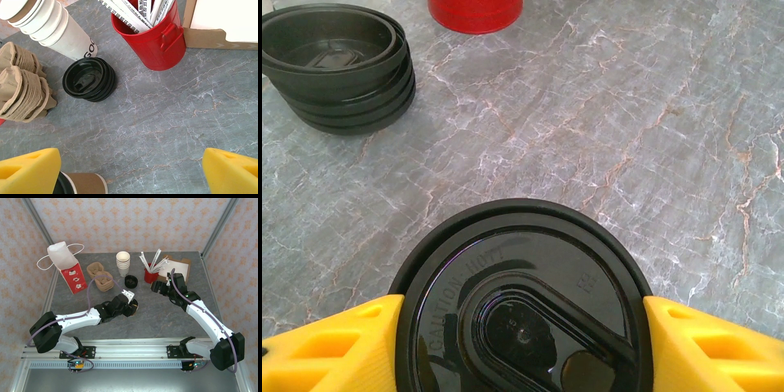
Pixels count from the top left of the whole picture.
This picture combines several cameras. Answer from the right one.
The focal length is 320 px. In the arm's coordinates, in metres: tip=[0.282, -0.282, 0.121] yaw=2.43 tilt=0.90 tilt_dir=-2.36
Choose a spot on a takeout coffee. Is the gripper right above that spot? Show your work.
Takeout coffee: pixel (523, 310)
Going straight down, the gripper lands at: (523, 315)
Offset right in the picture ~ -0.001 m
Offset up in the picture ~ 0.001 m
Picture right, in the arm's axes = (cos(yaw), sin(yaw)) = (cos(2.43), sin(2.43)) = (-0.757, 0.653)
Picture up, in the arm's axes = (-sin(yaw), cos(yaw)) = (-0.653, -0.757)
Move = offset right * picture right + offset up * picture up = -0.001 * (-0.757, 0.653) + 0.001 * (-0.653, -0.757) = (0.000, -0.001) m
Goal = tip + move = (0.282, -0.282) + (0.000, -0.001) = (0.282, -0.283) m
Length of the move = sqrt(0.000**2 + (-0.001)**2) = 0.001 m
Lined up (within 0.02 m)? 0.001 < 0.02, so yes
